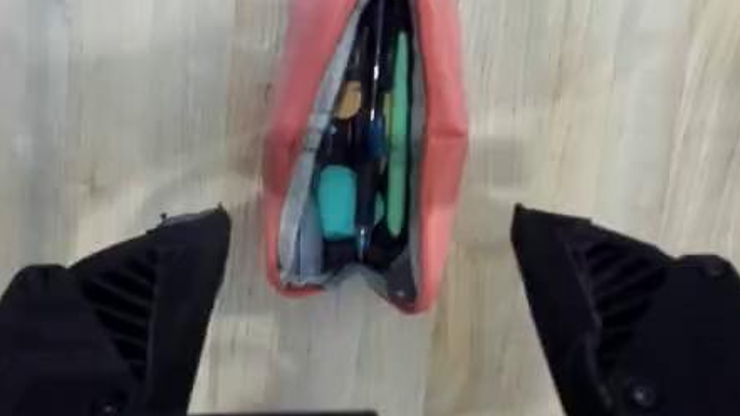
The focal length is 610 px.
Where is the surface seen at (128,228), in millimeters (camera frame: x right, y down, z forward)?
(-143, 12, 364)

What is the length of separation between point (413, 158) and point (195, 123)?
138mm

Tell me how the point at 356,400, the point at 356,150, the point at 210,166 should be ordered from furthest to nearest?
the point at 356,400 > the point at 210,166 > the point at 356,150

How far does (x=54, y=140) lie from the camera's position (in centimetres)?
35.3

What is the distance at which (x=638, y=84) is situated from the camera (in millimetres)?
372

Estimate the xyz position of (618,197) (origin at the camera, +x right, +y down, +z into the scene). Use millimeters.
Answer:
(155, -7, 383)

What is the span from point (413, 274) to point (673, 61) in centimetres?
21.4

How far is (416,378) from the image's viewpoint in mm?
393

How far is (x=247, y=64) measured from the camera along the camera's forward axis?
13.93 inches

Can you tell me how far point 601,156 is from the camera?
37.8cm

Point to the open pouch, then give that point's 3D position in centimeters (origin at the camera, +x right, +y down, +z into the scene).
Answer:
[364,111], at (-0.3, -5.2, 32.8)

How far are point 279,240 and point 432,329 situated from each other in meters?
0.143

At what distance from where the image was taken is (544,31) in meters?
0.363

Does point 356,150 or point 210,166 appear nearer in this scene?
point 356,150

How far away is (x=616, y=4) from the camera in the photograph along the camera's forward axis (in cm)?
36.3

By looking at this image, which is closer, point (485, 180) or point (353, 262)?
point (353, 262)

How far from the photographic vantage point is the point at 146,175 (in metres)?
0.360

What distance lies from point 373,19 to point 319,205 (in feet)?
0.337
